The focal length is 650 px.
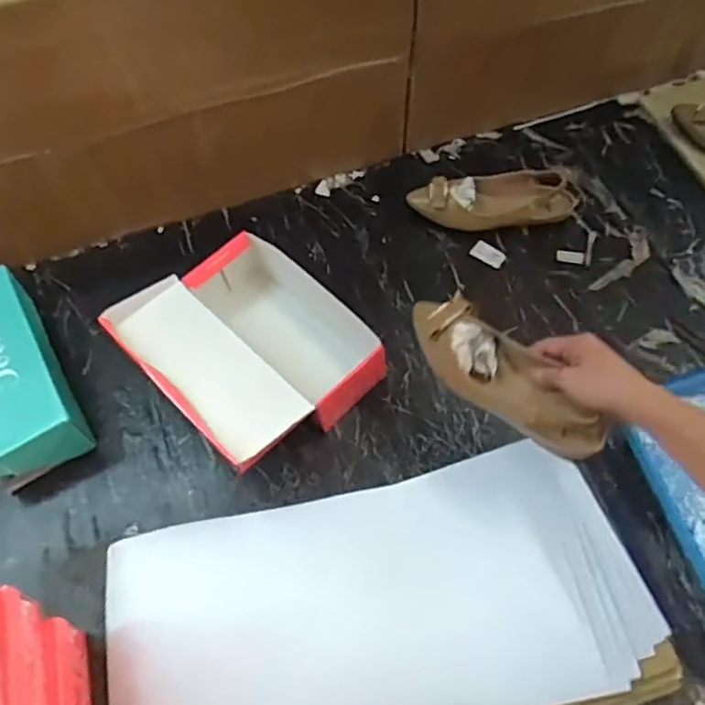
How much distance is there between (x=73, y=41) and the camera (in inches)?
30.92

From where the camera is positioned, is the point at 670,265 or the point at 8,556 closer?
the point at 8,556

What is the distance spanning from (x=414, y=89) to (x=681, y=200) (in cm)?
48.1

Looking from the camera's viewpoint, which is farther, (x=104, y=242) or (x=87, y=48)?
(x=104, y=242)

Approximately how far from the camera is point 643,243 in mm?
1043

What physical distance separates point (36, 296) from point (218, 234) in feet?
1.007

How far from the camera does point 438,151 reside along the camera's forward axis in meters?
1.151

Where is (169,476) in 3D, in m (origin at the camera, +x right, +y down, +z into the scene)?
(-0.248, 0.168, 0.880)

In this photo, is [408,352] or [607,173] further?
[607,173]

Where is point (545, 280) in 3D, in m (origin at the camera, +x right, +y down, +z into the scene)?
(0.304, -0.113, 1.023)

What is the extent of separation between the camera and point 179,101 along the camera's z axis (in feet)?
3.156

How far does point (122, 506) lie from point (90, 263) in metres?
0.426

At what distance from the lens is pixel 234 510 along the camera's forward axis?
855mm

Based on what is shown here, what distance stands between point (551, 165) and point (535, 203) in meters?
0.167

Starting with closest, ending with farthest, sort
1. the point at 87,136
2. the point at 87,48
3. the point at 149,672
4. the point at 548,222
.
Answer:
the point at 149,672
the point at 87,48
the point at 87,136
the point at 548,222

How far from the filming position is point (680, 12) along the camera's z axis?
1.085 metres

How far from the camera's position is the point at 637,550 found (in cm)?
81.4

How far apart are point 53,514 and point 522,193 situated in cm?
85.5

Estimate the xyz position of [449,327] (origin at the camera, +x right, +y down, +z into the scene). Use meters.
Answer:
(0.111, -0.029, 0.743)

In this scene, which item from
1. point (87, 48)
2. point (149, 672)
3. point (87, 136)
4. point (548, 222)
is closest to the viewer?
point (149, 672)

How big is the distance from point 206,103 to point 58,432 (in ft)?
1.731

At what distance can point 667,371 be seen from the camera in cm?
92.8

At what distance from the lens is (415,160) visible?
1.147 meters
